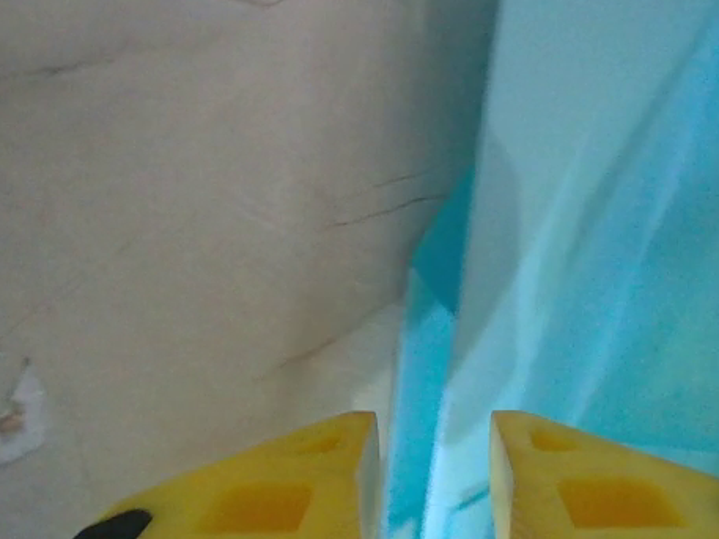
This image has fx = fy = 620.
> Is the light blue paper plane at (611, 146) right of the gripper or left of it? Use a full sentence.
To grasp the light blue paper plane, the jaws have to slide right.
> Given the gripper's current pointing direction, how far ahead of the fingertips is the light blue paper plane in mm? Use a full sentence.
Counting only the direction the gripper points, the light blue paper plane is ahead of the jaw tips by 47 mm.
